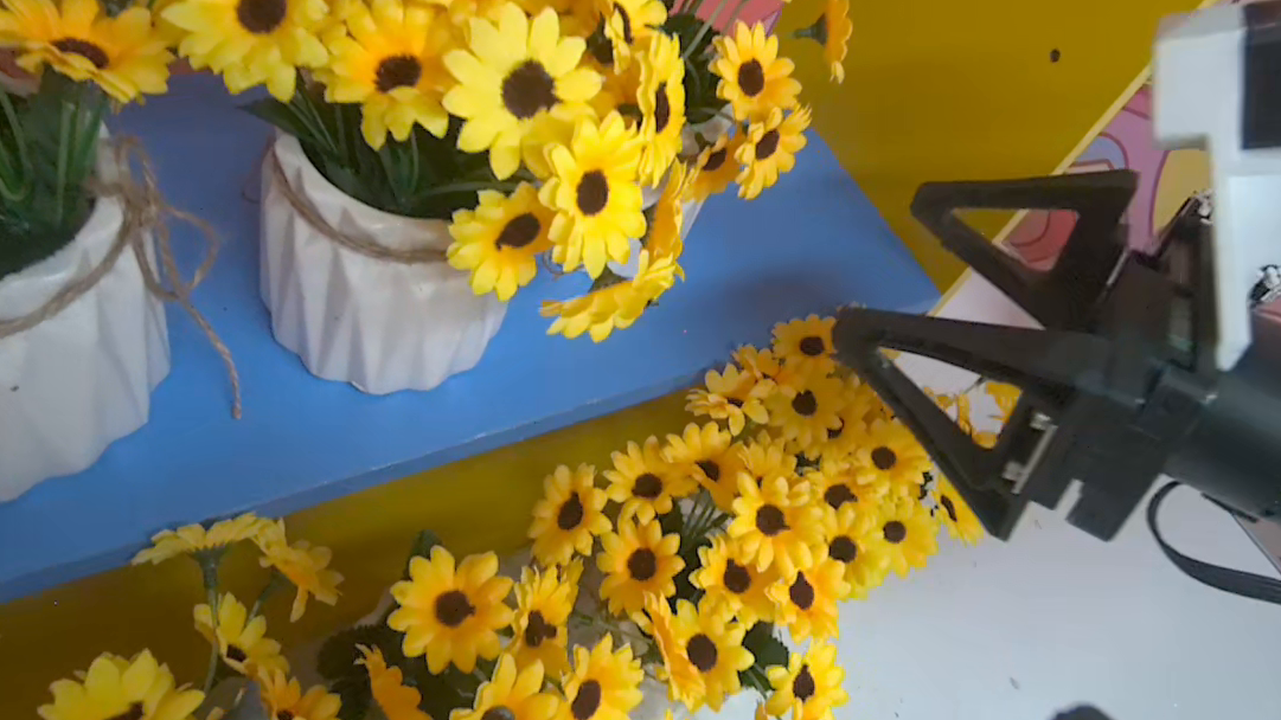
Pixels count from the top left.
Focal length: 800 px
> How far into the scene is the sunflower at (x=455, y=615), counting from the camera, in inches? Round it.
It's about 10 in away.
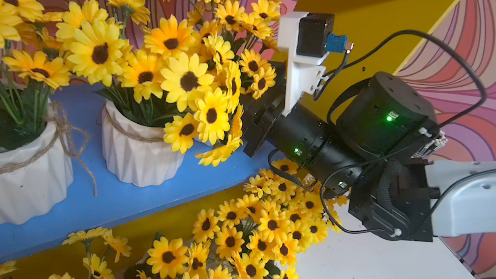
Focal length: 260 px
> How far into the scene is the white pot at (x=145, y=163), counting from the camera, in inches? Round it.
It's about 10 in away.
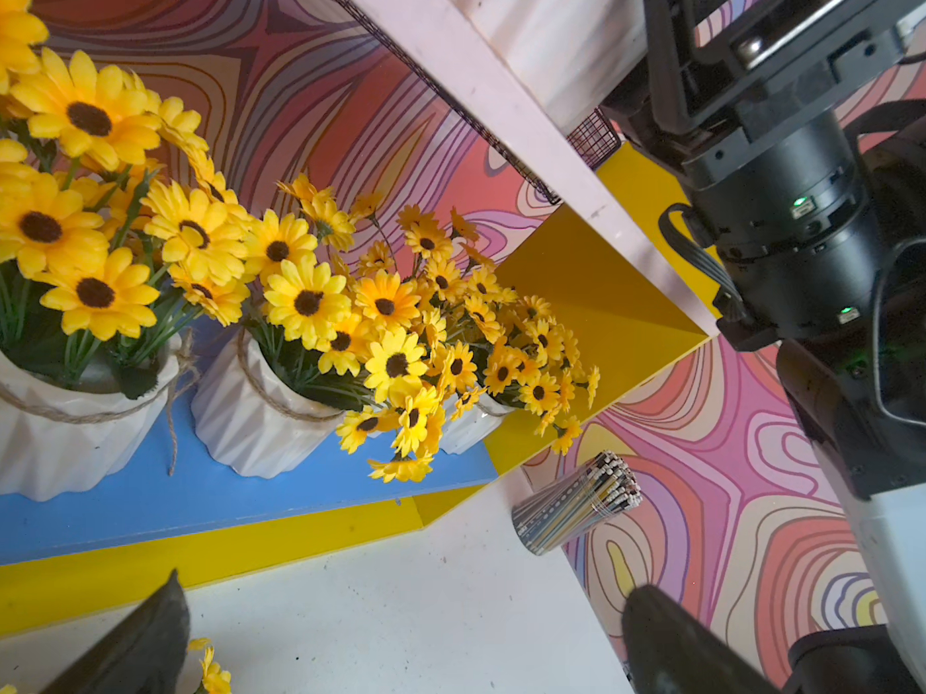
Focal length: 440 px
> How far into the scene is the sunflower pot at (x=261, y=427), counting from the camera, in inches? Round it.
It's about 11 in away.
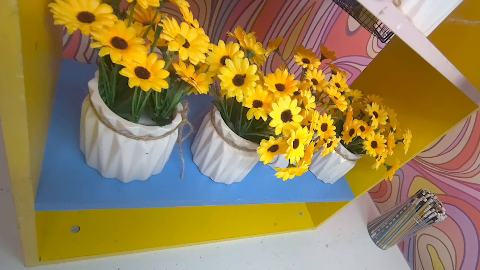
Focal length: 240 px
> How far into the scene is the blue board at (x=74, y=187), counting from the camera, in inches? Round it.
It's about 9 in away.
